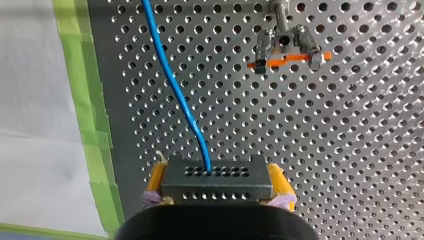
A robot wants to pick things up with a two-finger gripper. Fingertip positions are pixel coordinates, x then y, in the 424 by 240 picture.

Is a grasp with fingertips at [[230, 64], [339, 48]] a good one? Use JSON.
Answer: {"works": true}

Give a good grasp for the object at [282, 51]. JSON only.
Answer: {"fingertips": [[281, 18], [282, 72]]}

